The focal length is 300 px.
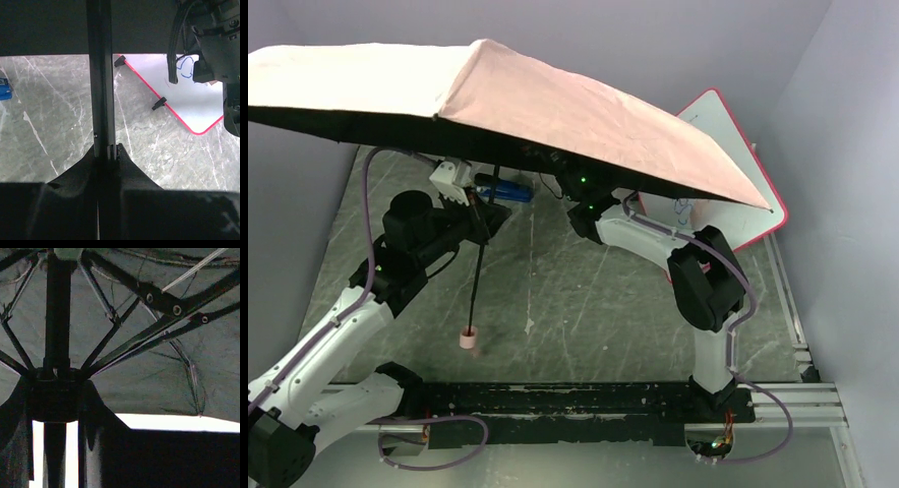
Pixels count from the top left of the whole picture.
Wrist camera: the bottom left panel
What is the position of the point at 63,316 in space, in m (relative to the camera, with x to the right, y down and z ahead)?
(-0.023, -0.021, 0.122)

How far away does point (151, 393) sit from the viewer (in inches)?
12.36

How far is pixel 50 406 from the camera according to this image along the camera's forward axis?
121mm

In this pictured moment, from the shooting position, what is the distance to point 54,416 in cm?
12.1

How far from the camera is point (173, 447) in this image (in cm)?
3.5

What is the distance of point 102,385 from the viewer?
324 millimetres

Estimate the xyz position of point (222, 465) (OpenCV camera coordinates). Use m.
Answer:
(0.011, 0.010, 0.034)

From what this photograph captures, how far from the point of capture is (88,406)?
10.4 centimetres

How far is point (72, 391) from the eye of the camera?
124 millimetres

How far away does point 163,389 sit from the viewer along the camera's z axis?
30.9cm

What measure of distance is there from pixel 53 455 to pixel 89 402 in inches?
1.24

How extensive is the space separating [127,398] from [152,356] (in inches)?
2.30

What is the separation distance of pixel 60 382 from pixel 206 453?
0.09 metres

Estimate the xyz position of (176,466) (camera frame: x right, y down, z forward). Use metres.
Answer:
(0.006, 0.010, 0.033)

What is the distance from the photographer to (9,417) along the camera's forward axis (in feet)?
0.30
